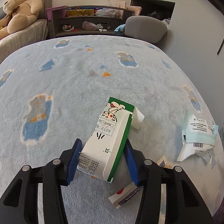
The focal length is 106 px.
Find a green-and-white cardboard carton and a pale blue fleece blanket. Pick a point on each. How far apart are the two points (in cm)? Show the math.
Green-and-white cardboard carton: pixel (110, 134), depth ≈ 10.9 cm
Pale blue fleece blanket: pixel (67, 86), depth ≈ 17.2 cm
Gap in the image plane ≈ 10.0 cm
Depth gap = 17.2 - 10.9 = 6.3 cm
Total distance = √(gap in the image plane² + depth gap²) = √(10.0² + 6.3²) = 11.8 cm
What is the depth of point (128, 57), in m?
0.25
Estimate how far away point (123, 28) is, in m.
0.58
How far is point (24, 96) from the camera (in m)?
0.15
